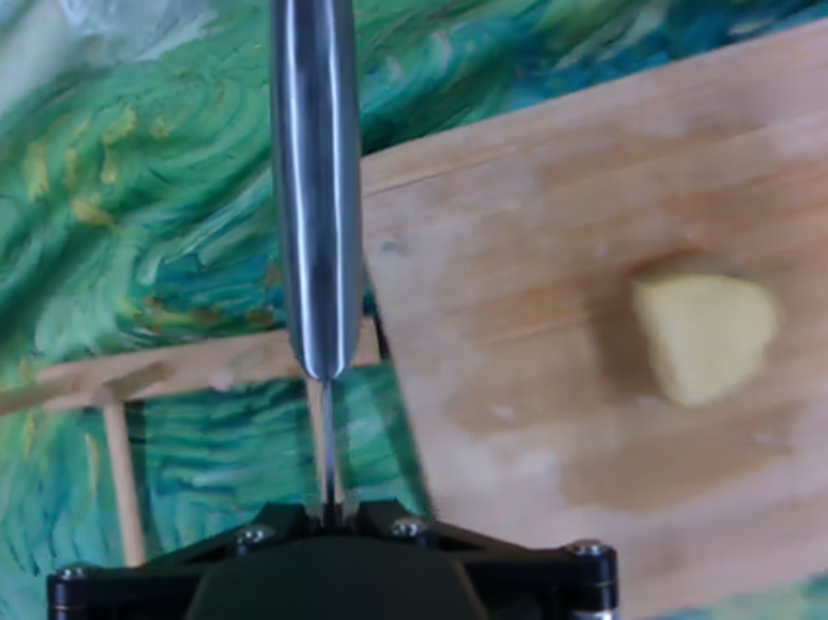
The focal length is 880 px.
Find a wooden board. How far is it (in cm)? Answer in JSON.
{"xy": [801, 154], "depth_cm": 38.6}
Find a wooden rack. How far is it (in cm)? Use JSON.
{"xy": [119, 387], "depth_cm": 39.8}
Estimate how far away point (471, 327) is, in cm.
39.5
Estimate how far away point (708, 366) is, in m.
0.369
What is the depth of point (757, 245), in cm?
38.9
